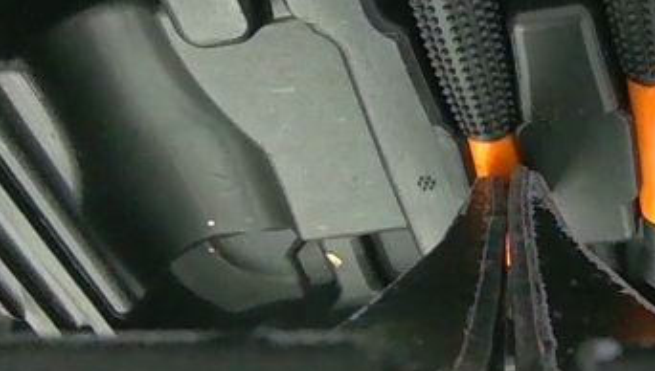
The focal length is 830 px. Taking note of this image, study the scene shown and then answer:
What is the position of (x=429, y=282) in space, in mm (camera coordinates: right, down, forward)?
(12, 11, 94)

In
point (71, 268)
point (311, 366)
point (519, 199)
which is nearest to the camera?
point (311, 366)

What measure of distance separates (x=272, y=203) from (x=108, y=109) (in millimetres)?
37

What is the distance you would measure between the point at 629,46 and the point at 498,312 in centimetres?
5.5

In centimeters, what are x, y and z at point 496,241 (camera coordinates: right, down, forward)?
(2.2, 0.7, 10.7)

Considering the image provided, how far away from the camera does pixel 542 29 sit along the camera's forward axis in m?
0.124

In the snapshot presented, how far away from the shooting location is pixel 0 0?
0.155 meters

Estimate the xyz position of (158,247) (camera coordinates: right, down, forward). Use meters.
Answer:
(-0.034, 0.013, 0.191)

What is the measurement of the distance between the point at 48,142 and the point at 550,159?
0.296 feet

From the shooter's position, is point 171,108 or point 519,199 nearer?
point 519,199

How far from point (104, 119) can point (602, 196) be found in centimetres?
9.4

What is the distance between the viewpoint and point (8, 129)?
0.159m

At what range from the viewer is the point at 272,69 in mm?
151

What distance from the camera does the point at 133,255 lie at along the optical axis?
18.5 cm

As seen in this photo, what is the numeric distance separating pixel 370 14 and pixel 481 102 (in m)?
0.023

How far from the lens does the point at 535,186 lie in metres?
0.131

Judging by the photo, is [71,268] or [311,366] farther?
[71,268]

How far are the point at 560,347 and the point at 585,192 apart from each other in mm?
77

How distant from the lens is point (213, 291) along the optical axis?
0.205m

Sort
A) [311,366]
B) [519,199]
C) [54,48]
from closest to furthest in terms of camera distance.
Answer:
[311,366]
[519,199]
[54,48]

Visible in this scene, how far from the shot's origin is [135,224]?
0.184 metres

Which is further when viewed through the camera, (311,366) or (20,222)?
(20,222)

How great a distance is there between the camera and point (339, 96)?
5.97 inches
